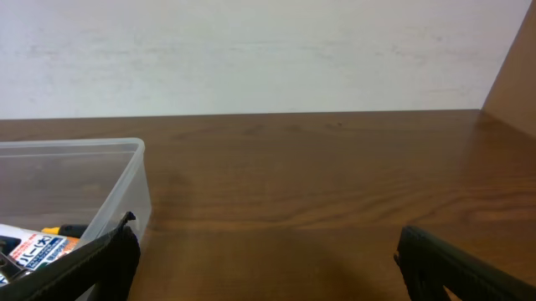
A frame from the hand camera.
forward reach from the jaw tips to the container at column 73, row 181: 207 millimetres
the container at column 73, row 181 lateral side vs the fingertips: Left
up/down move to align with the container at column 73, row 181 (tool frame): Down by 99 millimetres
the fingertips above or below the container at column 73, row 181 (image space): Below
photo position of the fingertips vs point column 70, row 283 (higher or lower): Higher
